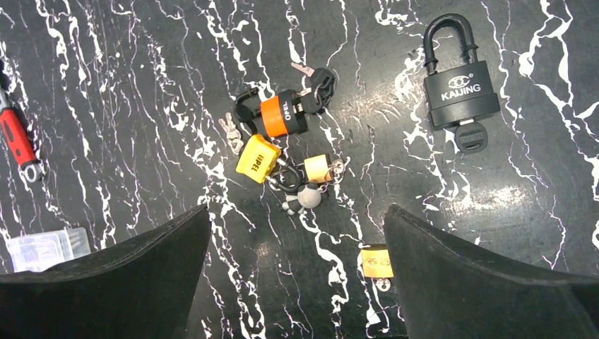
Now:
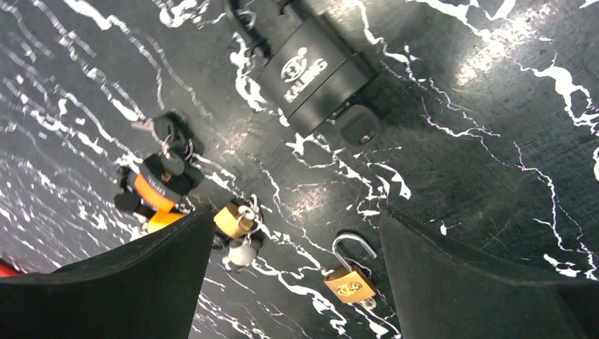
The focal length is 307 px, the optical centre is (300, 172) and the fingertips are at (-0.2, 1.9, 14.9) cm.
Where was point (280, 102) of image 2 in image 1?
[436, 97]
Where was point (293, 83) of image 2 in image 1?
[453, 89]
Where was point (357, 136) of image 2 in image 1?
[467, 143]
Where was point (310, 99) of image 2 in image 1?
[459, 103]
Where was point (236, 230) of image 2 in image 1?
[321, 176]
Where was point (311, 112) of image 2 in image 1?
[455, 111]
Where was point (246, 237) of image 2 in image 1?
[322, 185]
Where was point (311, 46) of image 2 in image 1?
[477, 75]
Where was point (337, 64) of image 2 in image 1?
[486, 92]
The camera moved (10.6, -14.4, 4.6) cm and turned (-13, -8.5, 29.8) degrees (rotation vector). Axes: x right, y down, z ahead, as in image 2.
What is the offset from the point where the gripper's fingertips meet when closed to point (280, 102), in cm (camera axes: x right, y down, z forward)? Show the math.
In image 1: (436, 97)
Lens distortion: small
With the camera's turn undone = (436, 97) rotated by (13, 8.5, -29.8) degrees = (425, -74)
Parallax in y = -74 - 102 = -176 px
Pixels from centre = -74 - 172 = -246 px
Depth = (focal length · move down - pixels from centre · move ahead) / parallax = (307 · (-14.4) - (-246) · 4.6) / (-176) = (-4420.8 - (-1131.6)) / (-176) = -3289.2 / (-176) = 18.7 cm
Right of the camera = (x - centre x) · depth / focal length = (280 - 300) · 18.7 / 307 = -1.2 cm
Down from the camera = (y - centre y) · depth / focal length = (102 - 172) · 18.7 / 307 = -4.3 cm
Offset = (right, down, depth) - fingertips = (-1.2, -4.3, 18.7) - (-0.2, 1.9, 14.9) = (-1.0, -6.2, 3.8) cm
Would closing now pinch that exact spot? no
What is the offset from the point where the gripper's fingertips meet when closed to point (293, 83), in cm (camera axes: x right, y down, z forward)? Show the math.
In image 1: (453, 89)
Lens distortion: small
With the camera's turn undone = (453, 89) rotated by (13, 8.5, -29.8) degrees = (440, -97)
Parallax in y = -97 - 83 = -180 px
Pixels from centre = -97 - 172 = -269 px
Depth = (focal length · move down - pixels from centre · move ahead) / parallax = (307 · (-14.4) - (-269) · 4.6) / (-180) = (-4420.8 - (-1237.4)) / (-180) = -3183.4 / (-180) = 17.7 cm
Right of the camera = (x - centre x) · depth / focal length = (293 - 300) · 17.7 / 307 = -0.4 cm
Down from the camera = (y - centre y) · depth / focal length = (83 - 172) · 17.7 / 307 = -5.1 cm
Offset = (right, down, depth) - fingertips = (-0.4, -5.1, 17.7) - (-0.2, 1.9, 14.9) = (-0.2, -7.0, 2.8) cm
Would closing now pinch that exact spot? no
